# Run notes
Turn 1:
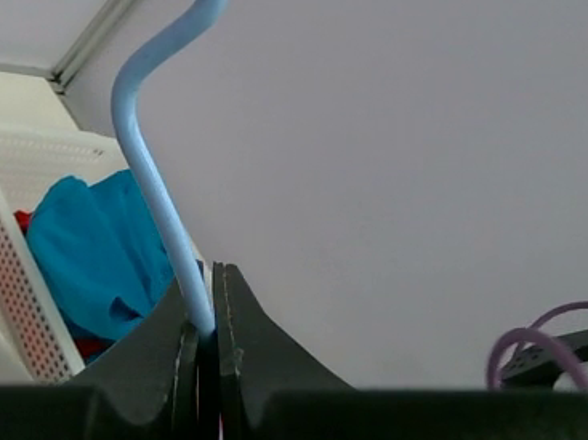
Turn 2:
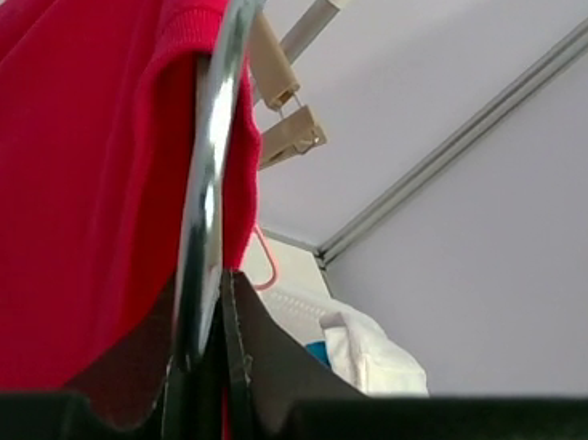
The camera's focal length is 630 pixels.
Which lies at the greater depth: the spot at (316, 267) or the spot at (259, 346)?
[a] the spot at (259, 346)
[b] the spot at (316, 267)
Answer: b
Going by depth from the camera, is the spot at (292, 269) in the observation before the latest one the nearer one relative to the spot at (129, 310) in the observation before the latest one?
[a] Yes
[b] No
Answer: b
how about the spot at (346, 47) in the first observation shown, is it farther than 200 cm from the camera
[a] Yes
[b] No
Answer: b
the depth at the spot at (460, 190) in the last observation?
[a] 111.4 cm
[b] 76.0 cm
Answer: a
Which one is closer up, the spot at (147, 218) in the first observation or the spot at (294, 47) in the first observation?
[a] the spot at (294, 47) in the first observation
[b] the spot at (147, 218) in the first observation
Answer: b
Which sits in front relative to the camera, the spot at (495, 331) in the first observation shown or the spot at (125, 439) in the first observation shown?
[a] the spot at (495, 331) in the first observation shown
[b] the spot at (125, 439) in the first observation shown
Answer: b
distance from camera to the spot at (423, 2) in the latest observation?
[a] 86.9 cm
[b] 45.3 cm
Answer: a
